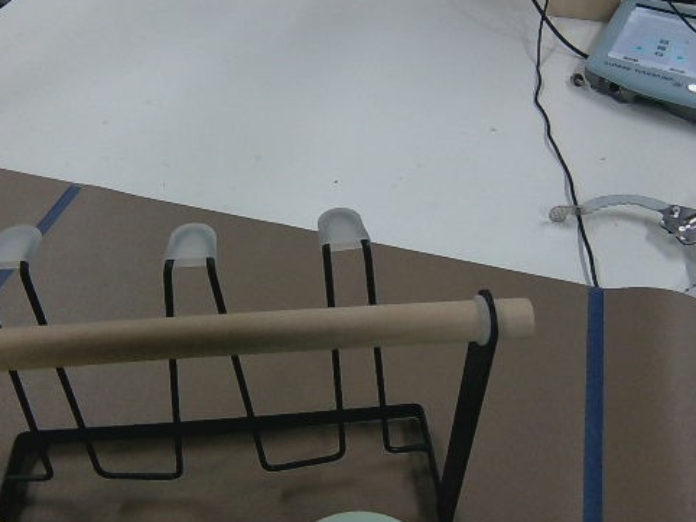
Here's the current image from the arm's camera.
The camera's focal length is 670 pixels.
How much more depth does the point at x=20, y=229 have than the wooden dowel at x=198, y=332? Use cm. 6.4 centimetres
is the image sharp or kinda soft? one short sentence It's a bit soft and grainy, but objects are still easy to make out.
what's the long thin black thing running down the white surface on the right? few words a black cable
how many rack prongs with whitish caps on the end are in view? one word Three
depth of the point at x=319, y=452
Use cm. 37.9 centimetres
